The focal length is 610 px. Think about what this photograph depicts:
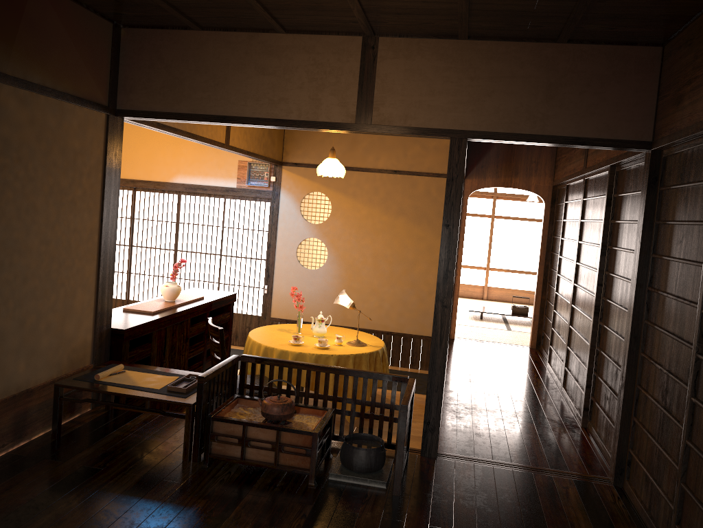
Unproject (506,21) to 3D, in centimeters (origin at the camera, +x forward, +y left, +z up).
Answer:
(334, -85, 123)

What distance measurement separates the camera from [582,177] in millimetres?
5578

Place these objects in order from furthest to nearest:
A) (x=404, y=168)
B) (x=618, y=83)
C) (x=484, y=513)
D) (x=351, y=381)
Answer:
(x=404, y=168), (x=351, y=381), (x=618, y=83), (x=484, y=513)

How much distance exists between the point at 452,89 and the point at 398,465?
221 cm

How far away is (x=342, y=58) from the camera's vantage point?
384cm

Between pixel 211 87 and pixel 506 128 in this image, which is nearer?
pixel 506 128

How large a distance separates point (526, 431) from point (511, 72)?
2.55 m

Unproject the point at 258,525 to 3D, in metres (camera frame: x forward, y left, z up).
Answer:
(2.85, 0.44, -1.31)

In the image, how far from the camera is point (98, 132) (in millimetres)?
3974

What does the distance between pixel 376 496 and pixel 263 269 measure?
687 centimetres

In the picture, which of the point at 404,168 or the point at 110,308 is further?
the point at 404,168

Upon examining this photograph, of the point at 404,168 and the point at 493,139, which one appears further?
the point at 404,168

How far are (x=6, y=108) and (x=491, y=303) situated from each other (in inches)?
370

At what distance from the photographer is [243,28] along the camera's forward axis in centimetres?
391

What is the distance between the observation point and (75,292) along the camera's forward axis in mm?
3898

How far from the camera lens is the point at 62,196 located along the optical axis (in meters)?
3.68

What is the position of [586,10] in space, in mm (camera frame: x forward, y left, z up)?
(3064, -1184, 1185)

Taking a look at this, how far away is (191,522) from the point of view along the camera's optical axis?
9.28ft

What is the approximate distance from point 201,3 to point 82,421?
8.89 feet

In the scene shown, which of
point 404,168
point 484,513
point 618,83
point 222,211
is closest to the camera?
point 484,513

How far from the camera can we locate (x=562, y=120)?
11.9ft

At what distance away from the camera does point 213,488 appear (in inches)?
125

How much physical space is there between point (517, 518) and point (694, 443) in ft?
3.23
